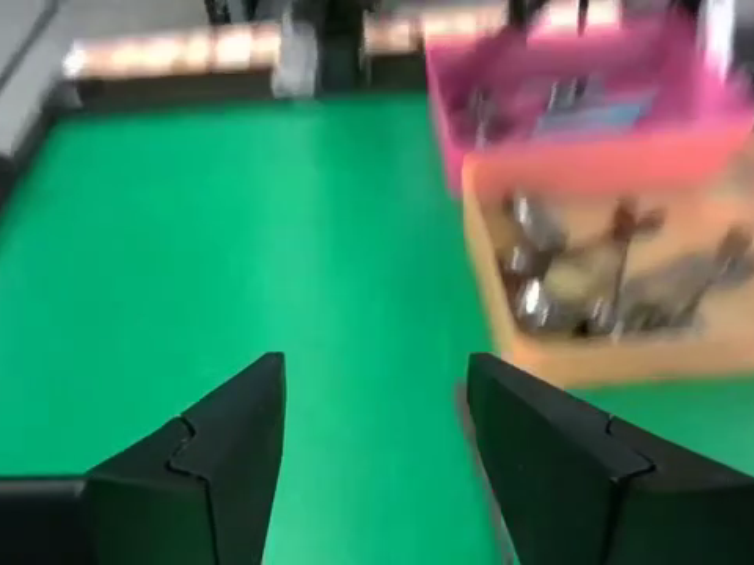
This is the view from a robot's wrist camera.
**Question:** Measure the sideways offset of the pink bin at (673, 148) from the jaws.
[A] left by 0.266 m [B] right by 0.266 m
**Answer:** B

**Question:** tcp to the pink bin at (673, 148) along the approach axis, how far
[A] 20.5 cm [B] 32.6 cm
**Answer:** B

